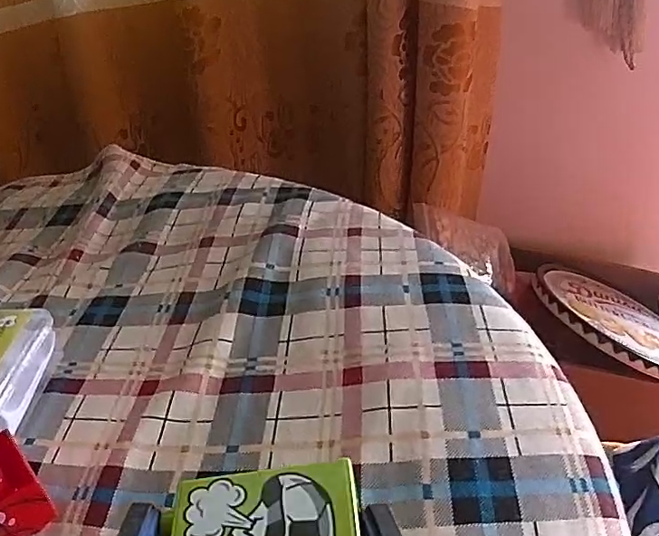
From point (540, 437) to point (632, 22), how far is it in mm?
672

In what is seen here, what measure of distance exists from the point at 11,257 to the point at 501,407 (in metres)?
0.287

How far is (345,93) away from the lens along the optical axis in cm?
59.5

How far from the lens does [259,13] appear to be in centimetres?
58.1

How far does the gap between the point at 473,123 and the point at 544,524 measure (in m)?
0.537

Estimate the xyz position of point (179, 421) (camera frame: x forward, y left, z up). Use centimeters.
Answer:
(19.0, 5.4, -5.5)

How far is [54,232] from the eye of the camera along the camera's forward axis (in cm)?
33.1

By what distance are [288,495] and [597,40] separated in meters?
0.757

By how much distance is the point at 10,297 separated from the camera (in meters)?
0.271

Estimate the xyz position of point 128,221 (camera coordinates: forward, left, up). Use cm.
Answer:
(33.1, 12.3, 3.2)

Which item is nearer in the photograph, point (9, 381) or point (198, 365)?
point (9, 381)

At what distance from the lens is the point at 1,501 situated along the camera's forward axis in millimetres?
132

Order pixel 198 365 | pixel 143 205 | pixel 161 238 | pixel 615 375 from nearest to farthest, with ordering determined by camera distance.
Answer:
1. pixel 198 365
2. pixel 161 238
3. pixel 143 205
4. pixel 615 375

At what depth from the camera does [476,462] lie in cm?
16.3

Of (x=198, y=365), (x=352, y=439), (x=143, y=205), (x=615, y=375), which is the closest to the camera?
(x=352, y=439)

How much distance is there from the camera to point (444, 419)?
180mm

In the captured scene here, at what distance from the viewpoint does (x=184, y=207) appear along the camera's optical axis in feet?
1.093

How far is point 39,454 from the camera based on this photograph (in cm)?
17.6

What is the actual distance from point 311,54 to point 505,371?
1.603 feet

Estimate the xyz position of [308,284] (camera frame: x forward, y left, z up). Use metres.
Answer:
(0.256, 0.010, -0.008)

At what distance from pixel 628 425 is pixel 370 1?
522 millimetres

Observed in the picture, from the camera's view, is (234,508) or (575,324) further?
(575,324)

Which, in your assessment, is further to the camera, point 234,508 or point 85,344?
point 85,344
